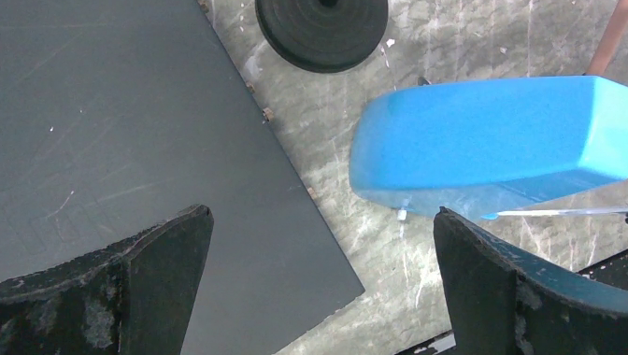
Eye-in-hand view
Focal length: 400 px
Prompt: camera to point (64,163) distance pls
(in centimeters)
Response: The depth is 25.9 cm.

Prompt: Is point (255,220) nearer than 10 cm to the camera or not? Reply YES or NO.
Response: NO

Prompt: Work out how far point (194,6) is from the camera's viewpoint. (in centimeters)
Response: Roughly 27.3 cm from the viewpoint.

Prompt: Camera distance of point (97,233) (centimeters)?
Response: It's roughly 26.2 cm from the lens.

Prompt: How far is point (147,114) from where the picture was taken (centimeters)?
Response: 26.8 cm, roughly.

Prompt: Say how far point (358,341) is from point (97,233). (in centimeters)
Response: They're about 21.3 cm apart.

